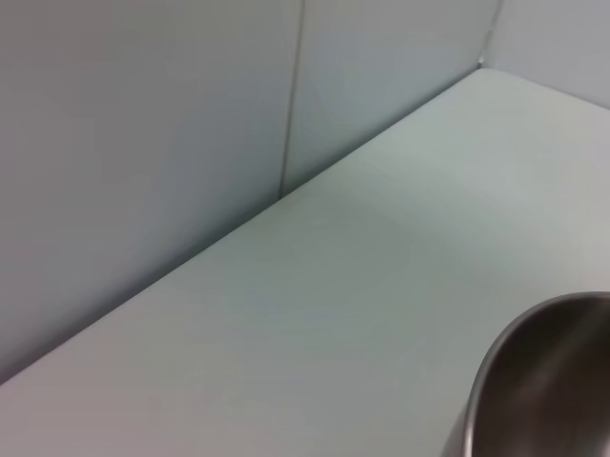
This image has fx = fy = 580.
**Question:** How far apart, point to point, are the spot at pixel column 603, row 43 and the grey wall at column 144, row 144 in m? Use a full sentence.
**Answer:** The real-world distance between the spot at pixel column 603, row 43 and the grey wall at column 144, row 144 is approximately 0.552 metres.

